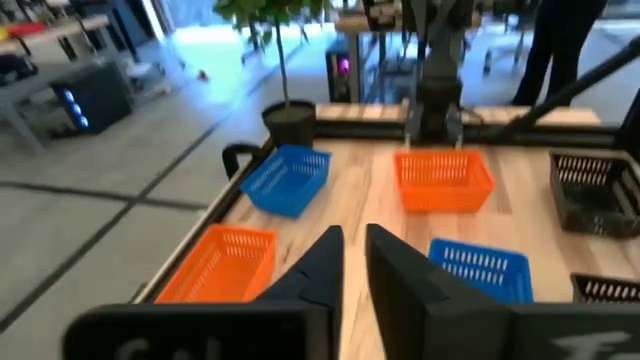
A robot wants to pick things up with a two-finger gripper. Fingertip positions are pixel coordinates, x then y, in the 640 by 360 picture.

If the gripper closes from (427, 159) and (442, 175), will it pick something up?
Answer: Yes

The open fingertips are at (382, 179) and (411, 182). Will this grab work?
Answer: Yes

